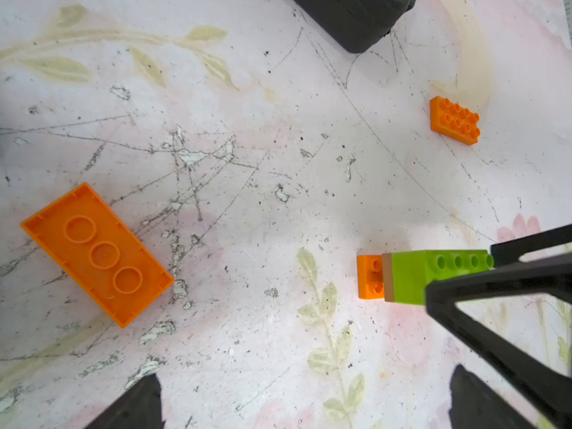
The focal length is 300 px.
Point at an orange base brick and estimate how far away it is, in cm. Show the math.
Position in the image: (372, 289)
Endpoints: (369, 255), (372, 298)
Size in pixels = sqrt((372 - 369)**2 + (298 - 255)**2) = 43 px
Real size ~ 3.1 cm
Distance from the camera = focal length * real size / size in pixels = 300 * 3.1 / 43 = 21.6 cm
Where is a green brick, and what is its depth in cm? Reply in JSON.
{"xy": [410, 269], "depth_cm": 19.5}
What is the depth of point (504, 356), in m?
0.125
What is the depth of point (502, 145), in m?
0.369
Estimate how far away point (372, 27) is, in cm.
23.3
